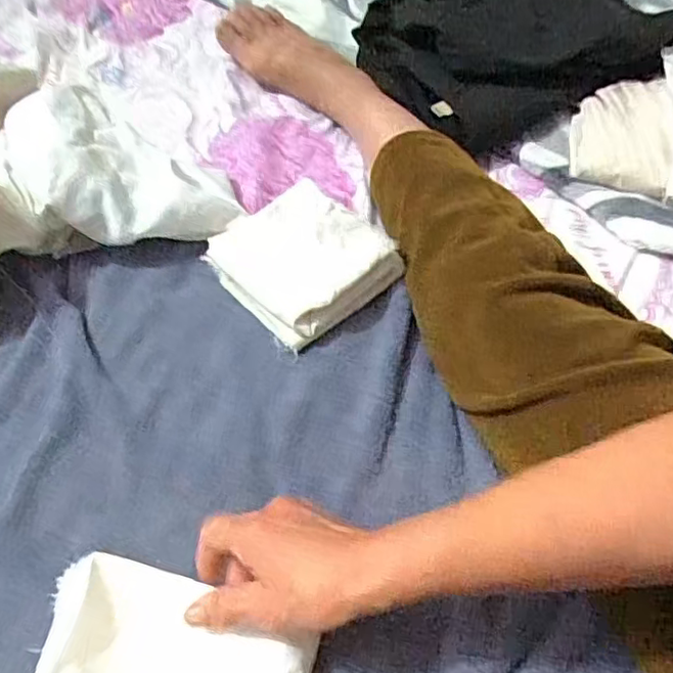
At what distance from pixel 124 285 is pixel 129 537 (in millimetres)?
241

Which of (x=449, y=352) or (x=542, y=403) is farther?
(x=449, y=352)

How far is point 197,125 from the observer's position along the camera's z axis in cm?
74.3

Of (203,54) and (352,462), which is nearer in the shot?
(352,462)

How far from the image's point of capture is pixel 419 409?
0.526m

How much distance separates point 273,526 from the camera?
1.252ft

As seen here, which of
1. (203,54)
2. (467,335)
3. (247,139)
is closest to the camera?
(467,335)

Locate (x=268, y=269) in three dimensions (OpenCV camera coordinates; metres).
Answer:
(-0.061, -0.060, 0.574)

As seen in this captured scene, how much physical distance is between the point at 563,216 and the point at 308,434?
1.139 feet

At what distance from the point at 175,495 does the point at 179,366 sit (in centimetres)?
11.5

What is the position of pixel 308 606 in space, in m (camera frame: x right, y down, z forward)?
(-0.015, 0.148, 0.353)

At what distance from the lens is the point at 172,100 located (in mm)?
764

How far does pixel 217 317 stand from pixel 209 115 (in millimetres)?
301

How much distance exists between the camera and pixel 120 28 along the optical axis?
855 mm

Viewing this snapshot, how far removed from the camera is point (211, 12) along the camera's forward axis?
0.846m

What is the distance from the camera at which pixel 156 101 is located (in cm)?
76.1

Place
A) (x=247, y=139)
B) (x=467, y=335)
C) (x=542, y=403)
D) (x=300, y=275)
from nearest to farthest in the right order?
(x=542, y=403) → (x=467, y=335) → (x=300, y=275) → (x=247, y=139)

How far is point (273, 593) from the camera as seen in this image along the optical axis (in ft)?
1.184

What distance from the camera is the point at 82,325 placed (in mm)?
572

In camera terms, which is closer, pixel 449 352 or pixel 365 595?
pixel 365 595

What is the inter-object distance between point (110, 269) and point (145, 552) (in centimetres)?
27.7

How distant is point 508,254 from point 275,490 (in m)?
0.250

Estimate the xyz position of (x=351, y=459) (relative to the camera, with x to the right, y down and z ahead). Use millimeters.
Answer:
(11, 95, 497)
